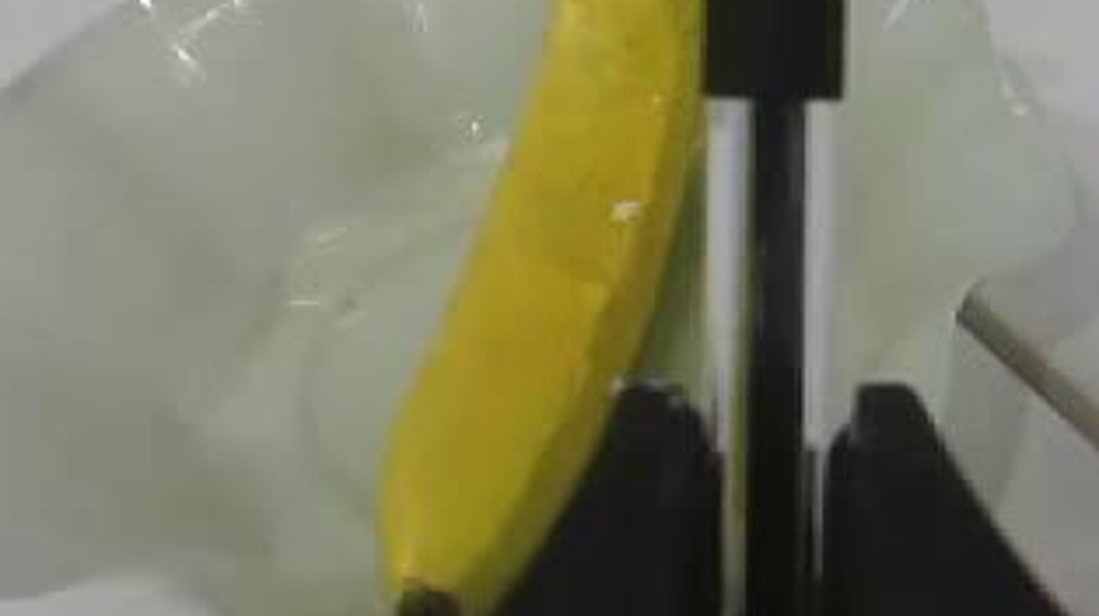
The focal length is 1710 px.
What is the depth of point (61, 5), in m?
0.498
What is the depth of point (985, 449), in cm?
34.3
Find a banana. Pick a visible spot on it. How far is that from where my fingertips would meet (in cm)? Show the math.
Where the fingertips would meet: pixel (757, 436), depth ≈ 12.1 cm
Banana: pixel (505, 407), depth ≈ 30.9 cm
Forward = object depth − fingertip depth = 30.9 − 12.1 = 18.8 cm
Right of the fingertips ≈ -4.7 cm
Down from the fingertips ≈ 3.4 cm
Straight-line distance = √(forward² + right² + down²) = √(18.8² + (-4.7)² + 3.4²) = 19.7 cm
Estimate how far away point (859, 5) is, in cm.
38.9
